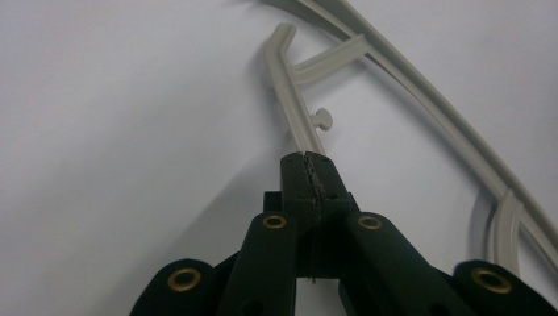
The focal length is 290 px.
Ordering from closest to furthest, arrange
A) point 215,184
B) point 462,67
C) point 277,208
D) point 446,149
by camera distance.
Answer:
point 277,208, point 215,184, point 446,149, point 462,67

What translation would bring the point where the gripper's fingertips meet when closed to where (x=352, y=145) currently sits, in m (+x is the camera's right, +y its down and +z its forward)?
(0.027, -0.014, 0.031)

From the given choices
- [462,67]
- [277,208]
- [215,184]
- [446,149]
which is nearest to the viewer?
[277,208]

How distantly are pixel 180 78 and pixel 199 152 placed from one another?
43mm

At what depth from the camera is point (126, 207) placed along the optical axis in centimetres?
12.0

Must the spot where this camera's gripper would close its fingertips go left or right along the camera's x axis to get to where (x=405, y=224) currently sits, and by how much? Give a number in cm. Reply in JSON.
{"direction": "right", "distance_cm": 4.9}

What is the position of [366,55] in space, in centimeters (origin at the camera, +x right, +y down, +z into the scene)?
(5.1, -6.0, 16.7)

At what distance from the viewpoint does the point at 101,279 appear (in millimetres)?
108

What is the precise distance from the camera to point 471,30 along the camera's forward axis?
0.619 feet

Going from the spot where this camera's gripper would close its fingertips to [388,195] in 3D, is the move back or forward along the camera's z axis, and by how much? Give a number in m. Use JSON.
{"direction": "forward", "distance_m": 0.023}

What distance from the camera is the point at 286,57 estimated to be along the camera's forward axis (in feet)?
0.492

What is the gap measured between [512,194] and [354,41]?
112mm

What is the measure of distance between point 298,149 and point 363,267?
62 mm

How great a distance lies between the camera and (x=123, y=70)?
0.475 feet

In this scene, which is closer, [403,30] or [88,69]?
[88,69]

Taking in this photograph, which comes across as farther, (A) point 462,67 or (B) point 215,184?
(A) point 462,67

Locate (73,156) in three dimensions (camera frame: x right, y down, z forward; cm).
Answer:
(-9.1, -0.1, 12.5)

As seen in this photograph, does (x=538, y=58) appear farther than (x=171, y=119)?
Yes

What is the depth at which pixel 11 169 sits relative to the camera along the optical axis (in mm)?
120

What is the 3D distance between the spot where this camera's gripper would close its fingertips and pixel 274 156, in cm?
2.7

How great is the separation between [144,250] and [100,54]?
10.4cm

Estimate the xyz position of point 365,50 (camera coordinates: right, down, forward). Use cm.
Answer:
(5.0, -6.2, 16.5)

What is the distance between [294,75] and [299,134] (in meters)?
0.038

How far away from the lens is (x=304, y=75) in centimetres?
14.9

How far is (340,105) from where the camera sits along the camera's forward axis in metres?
0.153

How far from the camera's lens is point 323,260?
0.265 ft

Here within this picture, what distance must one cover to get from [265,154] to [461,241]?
100mm
